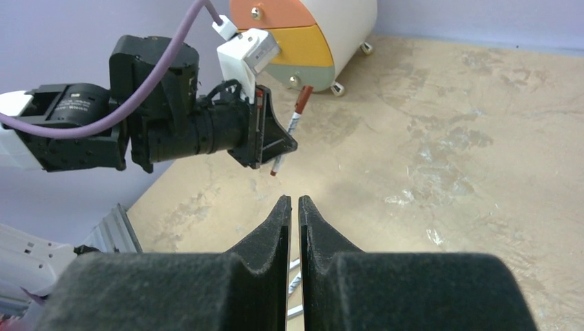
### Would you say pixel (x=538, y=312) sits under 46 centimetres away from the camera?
yep

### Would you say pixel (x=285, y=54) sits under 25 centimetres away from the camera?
nope

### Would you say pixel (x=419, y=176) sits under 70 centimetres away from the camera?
yep

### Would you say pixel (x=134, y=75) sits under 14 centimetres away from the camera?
nope

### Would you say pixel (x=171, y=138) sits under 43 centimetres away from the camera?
yep

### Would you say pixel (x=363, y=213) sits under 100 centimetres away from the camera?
yep

